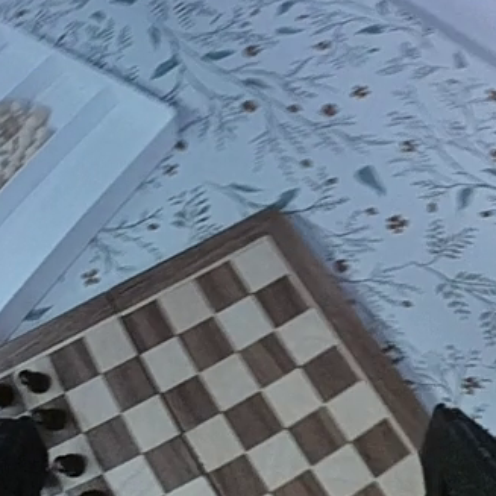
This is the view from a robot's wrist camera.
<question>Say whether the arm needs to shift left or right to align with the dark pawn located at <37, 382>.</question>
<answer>left</answer>
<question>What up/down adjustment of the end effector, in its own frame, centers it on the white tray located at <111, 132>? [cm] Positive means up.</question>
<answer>-6.8</answer>
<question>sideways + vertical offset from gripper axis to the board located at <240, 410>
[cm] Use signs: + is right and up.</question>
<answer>1.0, -17.7</answer>
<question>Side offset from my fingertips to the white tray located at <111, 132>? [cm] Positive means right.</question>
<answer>-10.2</answer>
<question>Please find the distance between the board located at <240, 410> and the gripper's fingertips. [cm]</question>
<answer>23.7</answer>
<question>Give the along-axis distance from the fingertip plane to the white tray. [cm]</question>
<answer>37.7</answer>
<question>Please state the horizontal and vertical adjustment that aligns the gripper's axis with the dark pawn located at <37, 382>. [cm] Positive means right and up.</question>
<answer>-12.8, -17.3</answer>
